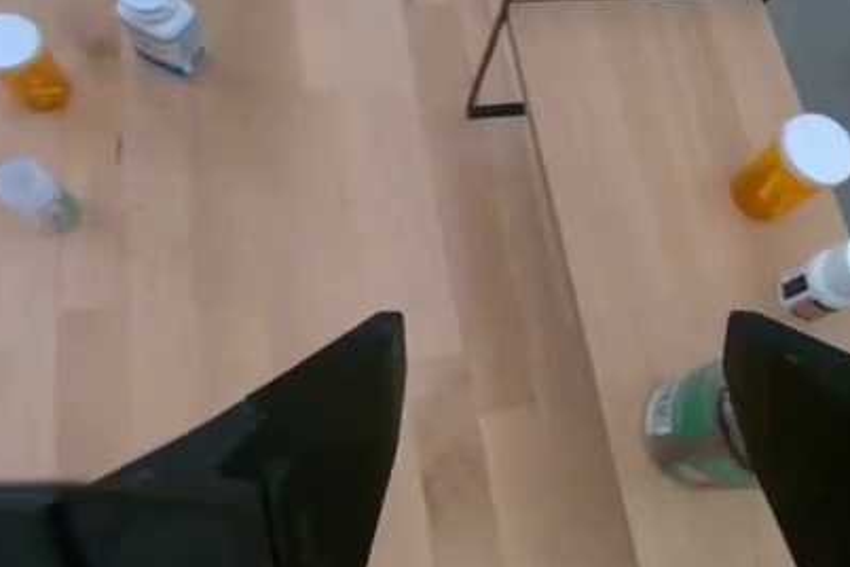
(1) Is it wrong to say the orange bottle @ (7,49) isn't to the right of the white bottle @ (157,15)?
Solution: no
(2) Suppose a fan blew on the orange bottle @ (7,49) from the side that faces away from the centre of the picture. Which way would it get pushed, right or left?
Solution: right
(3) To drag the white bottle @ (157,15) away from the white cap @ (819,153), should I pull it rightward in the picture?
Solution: no
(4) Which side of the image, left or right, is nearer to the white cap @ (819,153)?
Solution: right
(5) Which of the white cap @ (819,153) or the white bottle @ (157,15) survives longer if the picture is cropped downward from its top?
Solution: the white cap
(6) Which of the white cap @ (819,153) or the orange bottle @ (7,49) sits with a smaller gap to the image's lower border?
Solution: the white cap
